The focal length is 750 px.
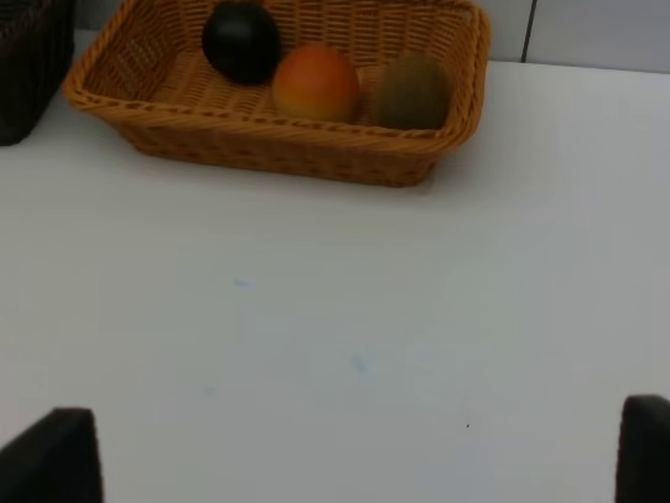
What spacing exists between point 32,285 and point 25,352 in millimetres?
54

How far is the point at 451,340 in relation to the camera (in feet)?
1.51

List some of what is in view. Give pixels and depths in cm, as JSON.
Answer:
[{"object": "dark basket", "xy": [1, 60], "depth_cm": 52.9}, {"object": "orange-tan basket", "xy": [275, 153], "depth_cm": 53.6}]

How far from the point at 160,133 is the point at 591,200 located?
312 millimetres

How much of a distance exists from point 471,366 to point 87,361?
22.7 centimetres

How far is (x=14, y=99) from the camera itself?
1.863 feet

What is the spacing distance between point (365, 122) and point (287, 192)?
3.65 inches

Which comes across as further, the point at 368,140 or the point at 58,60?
the point at 58,60

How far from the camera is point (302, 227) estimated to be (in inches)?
20.73

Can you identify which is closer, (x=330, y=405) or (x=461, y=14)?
(x=330, y=405)

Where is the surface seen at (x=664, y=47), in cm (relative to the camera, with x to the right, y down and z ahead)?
(27.4, -16.9, 63.1)

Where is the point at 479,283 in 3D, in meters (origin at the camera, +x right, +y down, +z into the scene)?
(0.094, 0.020, 0.489)

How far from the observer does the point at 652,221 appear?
52.5 cm

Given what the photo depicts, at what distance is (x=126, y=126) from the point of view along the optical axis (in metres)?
0.54

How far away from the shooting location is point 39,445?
98 millimetres

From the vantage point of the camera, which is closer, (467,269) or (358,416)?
(358,416)

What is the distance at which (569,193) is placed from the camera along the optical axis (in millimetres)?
545

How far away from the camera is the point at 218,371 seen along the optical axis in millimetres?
446
